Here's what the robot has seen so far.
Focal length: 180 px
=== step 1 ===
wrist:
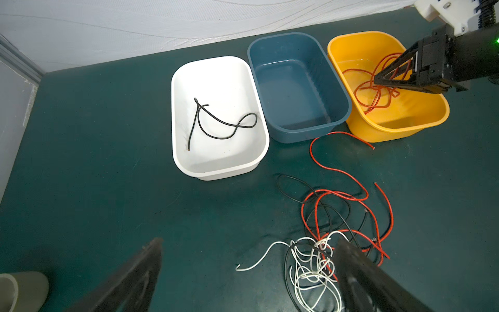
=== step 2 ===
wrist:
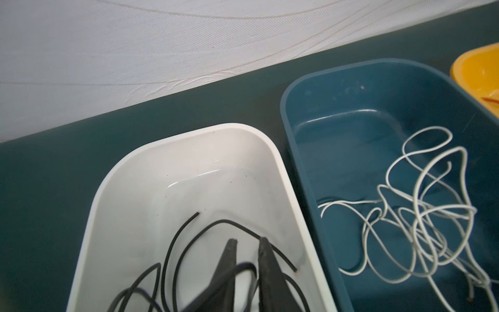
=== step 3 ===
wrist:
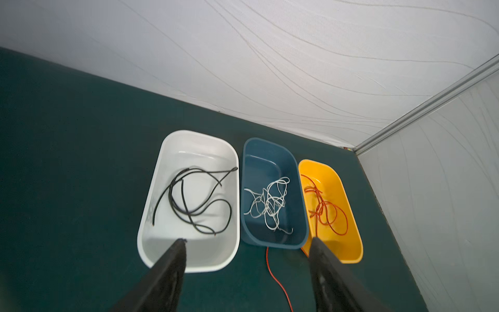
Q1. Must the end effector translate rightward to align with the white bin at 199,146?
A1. No

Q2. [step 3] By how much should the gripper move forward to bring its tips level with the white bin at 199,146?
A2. 31.5cm forward.

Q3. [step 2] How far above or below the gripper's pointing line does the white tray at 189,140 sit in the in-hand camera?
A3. You need 1.8cm up.

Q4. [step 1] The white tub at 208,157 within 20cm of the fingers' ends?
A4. No

